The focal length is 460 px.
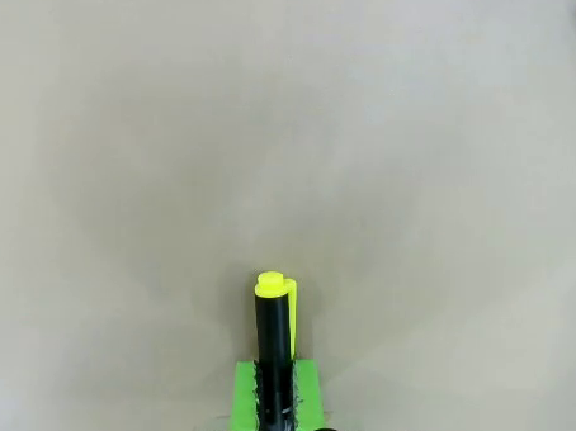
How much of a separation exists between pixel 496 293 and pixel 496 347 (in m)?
0.025

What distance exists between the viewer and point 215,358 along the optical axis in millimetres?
158

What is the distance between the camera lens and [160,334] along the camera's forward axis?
0.155 m

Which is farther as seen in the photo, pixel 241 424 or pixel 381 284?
pixel 381 284

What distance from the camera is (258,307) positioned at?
140 millimetres

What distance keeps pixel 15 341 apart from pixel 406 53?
17.6cm

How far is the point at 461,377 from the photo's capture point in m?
0.168

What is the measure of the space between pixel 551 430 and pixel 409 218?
0.139 metres

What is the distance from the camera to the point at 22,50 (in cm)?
12.8

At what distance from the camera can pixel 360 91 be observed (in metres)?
0.141

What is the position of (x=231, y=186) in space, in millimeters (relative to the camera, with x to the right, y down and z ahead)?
(-18, -9, 145)

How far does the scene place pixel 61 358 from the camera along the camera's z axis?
0.507 ft

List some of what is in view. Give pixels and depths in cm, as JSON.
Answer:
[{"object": "pen", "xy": [274, 322], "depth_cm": 13.7}]

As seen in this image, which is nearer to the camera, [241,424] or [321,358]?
[241,424]

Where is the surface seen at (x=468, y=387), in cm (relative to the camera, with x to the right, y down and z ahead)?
(7.6, 6.9, 17.0)

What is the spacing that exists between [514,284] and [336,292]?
2.78 inches

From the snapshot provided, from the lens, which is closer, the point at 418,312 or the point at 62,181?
the point at 62,181

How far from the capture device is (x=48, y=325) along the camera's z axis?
0.496 ft
